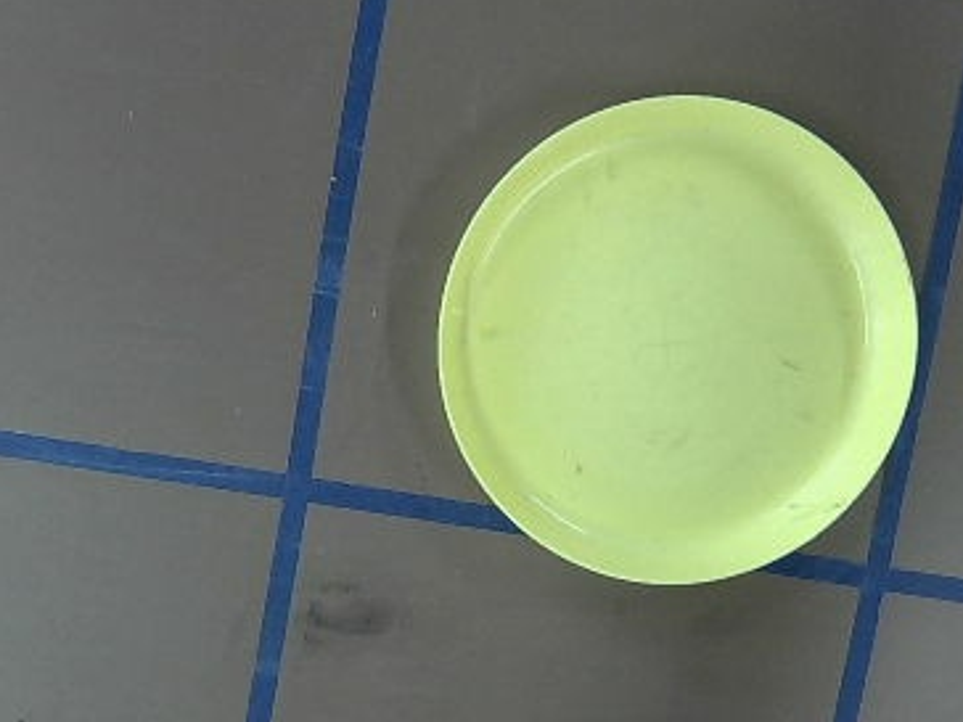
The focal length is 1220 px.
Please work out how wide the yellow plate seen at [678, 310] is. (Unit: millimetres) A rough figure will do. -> 183 millimeters.
